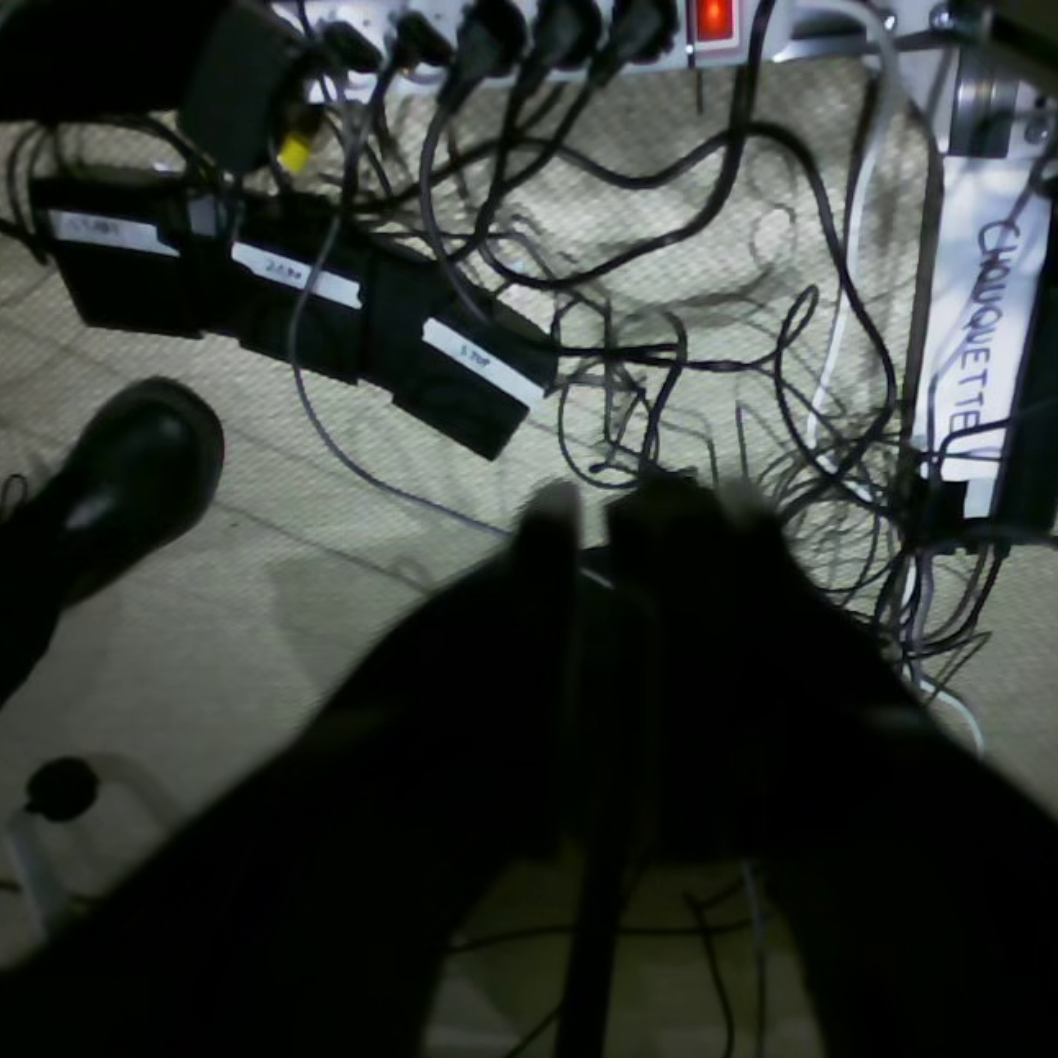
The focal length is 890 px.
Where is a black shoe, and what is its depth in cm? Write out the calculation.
Location: (130, 469)
Opposite edges: (57, 527), (216, 417)
Apparent size = √((216 - 57)² + (527 - 417)²) = 193 px
Physical size ≈ 16.3 cm
Distance from the camera = focal length × physical size / apparent size = 890 × 16.3 / 193 = 75.2 cm
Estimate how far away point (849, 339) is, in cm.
63.2
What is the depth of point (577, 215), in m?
0.617
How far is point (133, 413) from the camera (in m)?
0.743
